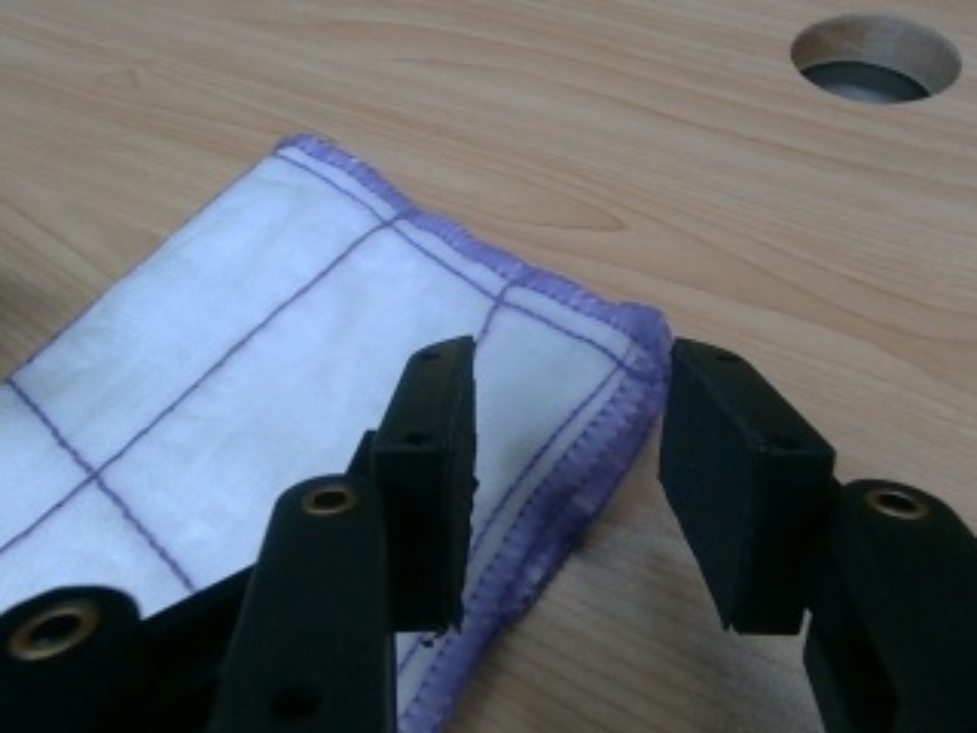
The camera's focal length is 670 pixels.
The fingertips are 0.033 m off the table.
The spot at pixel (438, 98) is 0.000 m above the table.
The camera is 0.129 m above the table.
